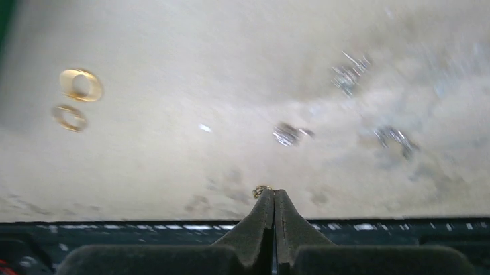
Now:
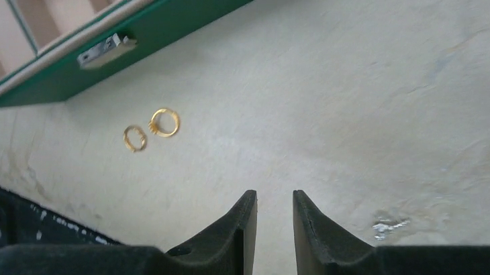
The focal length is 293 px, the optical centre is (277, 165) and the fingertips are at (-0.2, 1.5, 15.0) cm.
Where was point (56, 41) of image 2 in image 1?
out of view
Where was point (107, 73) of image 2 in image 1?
out of view
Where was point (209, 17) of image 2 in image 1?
out of view
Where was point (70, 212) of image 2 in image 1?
[71, 215]
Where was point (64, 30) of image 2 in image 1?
out of view
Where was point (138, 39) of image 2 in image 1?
out of view
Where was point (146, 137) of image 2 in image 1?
[79, 111]
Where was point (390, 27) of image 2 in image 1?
out of view
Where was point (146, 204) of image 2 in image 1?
[124, 176]
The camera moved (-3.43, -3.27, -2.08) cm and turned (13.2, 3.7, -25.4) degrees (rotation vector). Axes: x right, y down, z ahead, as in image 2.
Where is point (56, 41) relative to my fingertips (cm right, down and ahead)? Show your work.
In image 1: out of view, so can't triangulate
Depth ~ 16.7 cm
Right of the camera ~ -12.8 cm
Down from the camera ~ -7.2 cm
From the fingertips = (right, down, depth) - fingertips = (-12.8, -7.2, 16.7) - (-0.2, 1.5, 15.0) = (-12.6, -8.7, 1.7) cm
Would closing now pinch that exact spot? no
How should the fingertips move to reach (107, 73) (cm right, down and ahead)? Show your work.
In image 1: out of view, so can't triangulate
Depth ~ 22.2 cm
Right of the camera ~ -13.0 cm
Down from the camera ~ -7.1 cm
From the fingertips = (right, down, depth) - fingertips = (-13.0, -7.1, 22.2) - (-0.2, 1.5, 15.0) = (-12.8, -8.6, 7.2) cm
Would closing now pinch that exact spot? no
